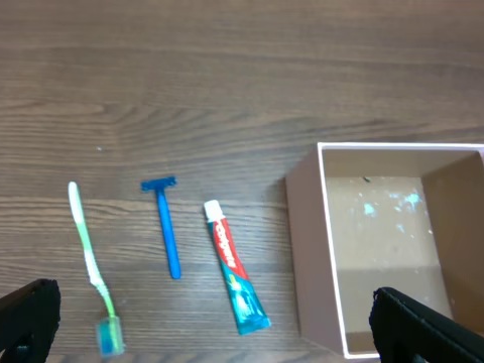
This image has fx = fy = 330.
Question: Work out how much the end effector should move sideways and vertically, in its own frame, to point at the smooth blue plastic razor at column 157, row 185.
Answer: The alignment correction needed for the smooth blue plastic razor at column 157, row 185 in the gripper's frame is 6.4 cm to the left and 9.7 cm down.

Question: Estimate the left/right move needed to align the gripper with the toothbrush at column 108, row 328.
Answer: The left-right offset of the toothbrush at column 108, row 328 with respect to the end effector is 10.5 cm to the left.

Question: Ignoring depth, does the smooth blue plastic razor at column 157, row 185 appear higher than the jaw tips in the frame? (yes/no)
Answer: Yes.

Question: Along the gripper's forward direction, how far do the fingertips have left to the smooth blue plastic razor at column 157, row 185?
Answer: In the gripper's forward direction, the gap from the tips to the smooth blue plastic razor at column 157, row 185 measures 26.6 cm.

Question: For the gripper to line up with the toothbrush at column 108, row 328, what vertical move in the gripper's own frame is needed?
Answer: Measured in the wrist cam image, the toothbrush at column 108, row 328's vertical distance from the end effector's aim line is 20.3 cm down.

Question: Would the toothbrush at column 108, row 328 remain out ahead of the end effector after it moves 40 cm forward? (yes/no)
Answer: no

